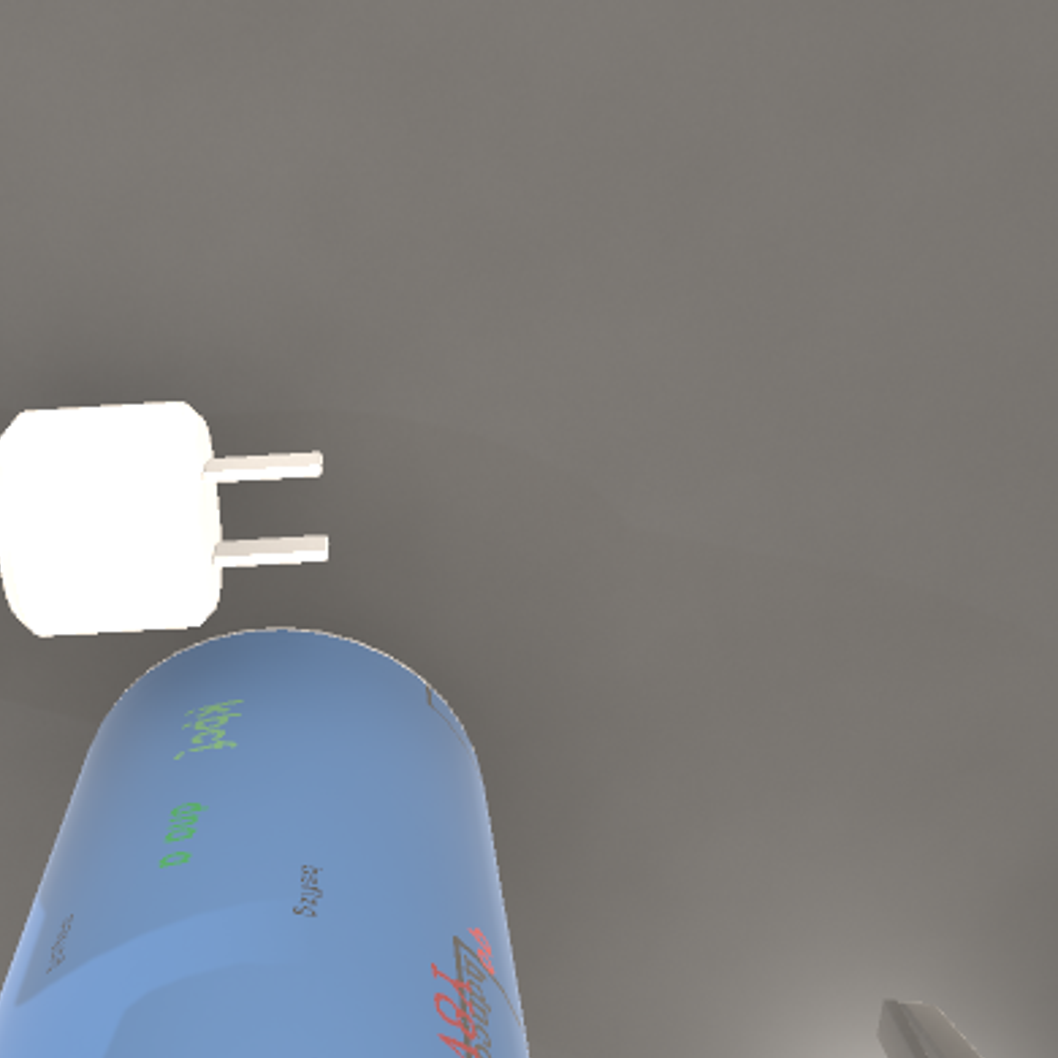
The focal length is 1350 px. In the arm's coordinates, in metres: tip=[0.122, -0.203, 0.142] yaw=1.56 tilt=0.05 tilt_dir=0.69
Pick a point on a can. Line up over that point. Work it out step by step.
Can: at (261, 958)
Where the gripper would land: (364, 580)
Error right in the picture ≈ -0.011 m
Error up in the picture ≈ -0.007 m
Picture right, in the arm's axes = (cos(yaw), sin(yaw)) = (cos(1.56), sin(1.56)) = (0.011, 1.000)
Picture up, in the arm's axes = (-sin(yaw), cos(yaw)) = (-1.000, 0.011)
Move = error right × picture right + error up × picture up = -0.011 × (0.011, 1.000) + (-0.007) × (-1.000, 0.011) = (0.007, -0.011) m
Target = tip + move = (0.122, -0.203) + (0.007, -0.011) = (0.129, -0.214) m
Distance to move = √(0.007² + (-0.011)²) = 0.013 m
Lined up before moving (within 0.02 m)? 0.013 < 0.02, so yes
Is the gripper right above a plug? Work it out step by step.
Plug: at (123, 516)
Where the gripper would land: (364, 580)
Error right in the picture ≈ -0.032 m
Error up in the picture ≈ 0.020 m
Picture right, in the arm's axes = (cos(yaw), sin(yaw)) = (cos(1.56), sin(1.56)) = (0.011, 1.000)
Picture up, in the arm's axes = (-sin(yaw), cos(yaw)) = (-1.000, 0.011)
Move = error right × picture right + error up × picture up = -0.032 × (0.011, 1.000) + 0.020 × (-1.000, 0.011) = (-0.020, -0.032) m
Target = tip + move = (0.122, -0.203) + (-0.020, -0.032) = (0.102, -0.235) m
Distance to move = √((-0.020)² + (-0.032)²) = 0.038 m
Lined up (within 0.02 m)? 0.038 ≥ 0.02, so no
